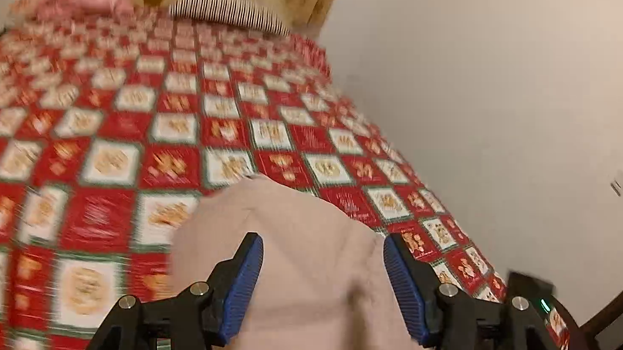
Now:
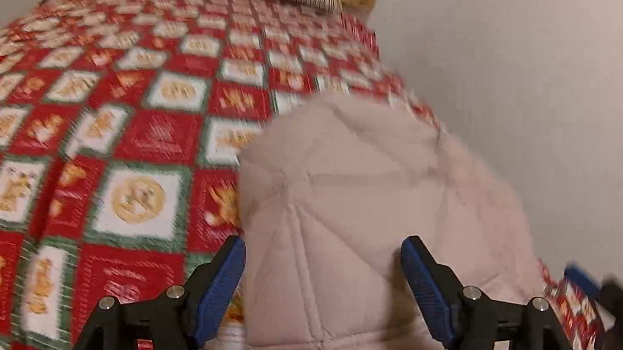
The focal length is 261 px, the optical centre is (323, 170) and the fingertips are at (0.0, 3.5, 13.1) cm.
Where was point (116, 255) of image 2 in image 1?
[78, 343]
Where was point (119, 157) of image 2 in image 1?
[63, 246]
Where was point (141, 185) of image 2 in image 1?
[86, 276]
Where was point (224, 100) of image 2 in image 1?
[154, 169]
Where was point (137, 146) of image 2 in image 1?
[78, 232]
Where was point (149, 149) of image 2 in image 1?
[88, 234]
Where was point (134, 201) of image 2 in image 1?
[83, 293]
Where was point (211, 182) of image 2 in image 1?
[144, 268]
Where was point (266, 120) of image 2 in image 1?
[196, 188]
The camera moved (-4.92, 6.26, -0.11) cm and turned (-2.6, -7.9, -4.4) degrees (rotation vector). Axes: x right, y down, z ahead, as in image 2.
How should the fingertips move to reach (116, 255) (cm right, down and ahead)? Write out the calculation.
Same point in image 1: (78, 343)
Lens distortion: too large to triangulate
Depth: about 13.7 cm
Right of the camera: about -14.9 cm
Down from the camera: about 6.2 cm
Offset = (right, down, depth) - fingertips = (-14.9, 6.2, 13.7) - (0.0, 3.5, 13.1) = (-14.9, 2.7, 0.6) cm
Would the fingertips close on that exact spot? no
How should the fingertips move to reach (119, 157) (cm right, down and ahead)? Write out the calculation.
Same point in image 1: (63, 246)
Lens distortion: too large to triangulate
Depth: about 19.5 cm
Right of the camera: about -19.8 cm
Down from the camera: about -1.3 cm
Offset = (right, down, depth) - fingertips = (-19.8, -1.3, 19.5) - (0.0, 3.5, 13.1) = (-19.8, -4.8, 6.4) cm
Would the fingertips close on that exact spot? no
